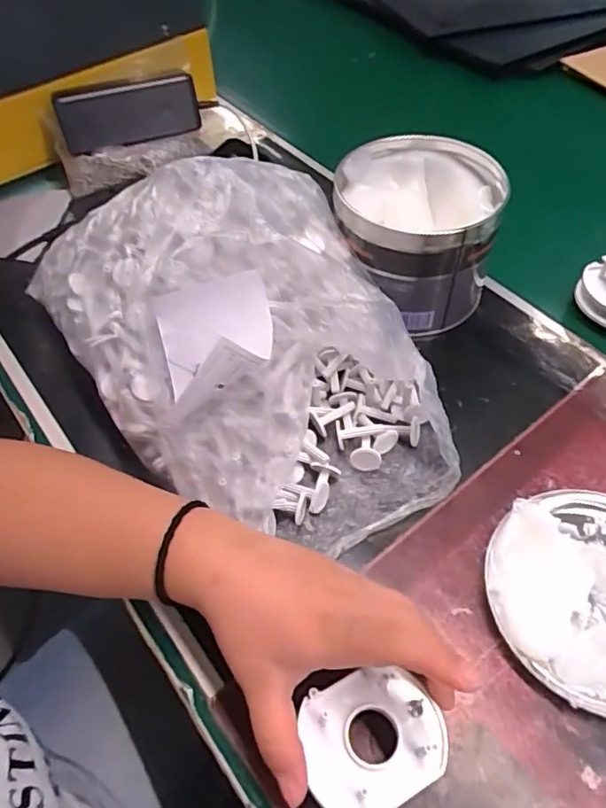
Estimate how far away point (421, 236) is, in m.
0.414
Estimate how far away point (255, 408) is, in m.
0.336
